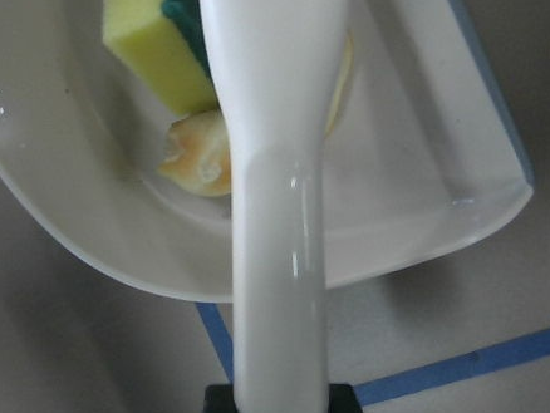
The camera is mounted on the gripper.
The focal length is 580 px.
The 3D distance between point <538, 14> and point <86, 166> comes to 19.0 cm.
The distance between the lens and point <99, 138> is 26.1 cm.
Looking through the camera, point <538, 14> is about 20.9 cm away.
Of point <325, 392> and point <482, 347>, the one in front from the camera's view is point <325, 392>.
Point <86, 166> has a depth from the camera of 25.7 cm.
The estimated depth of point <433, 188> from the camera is 22.8 cm.
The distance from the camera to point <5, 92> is 24.7 cm.
